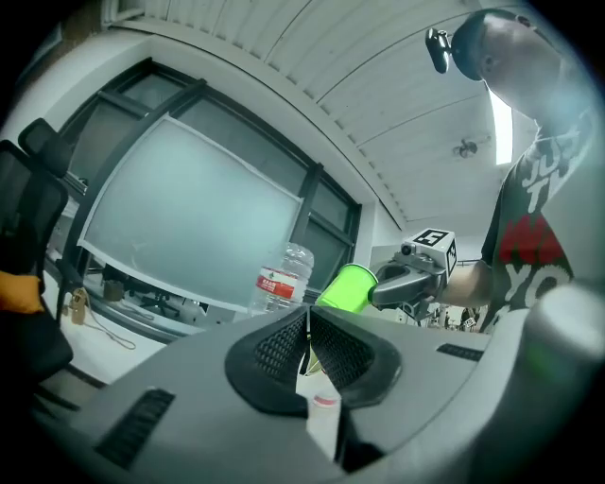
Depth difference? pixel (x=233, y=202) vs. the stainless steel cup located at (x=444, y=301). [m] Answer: This photo doesn't show any stainless steel cup.
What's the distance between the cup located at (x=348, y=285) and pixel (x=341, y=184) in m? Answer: 2.05 metres
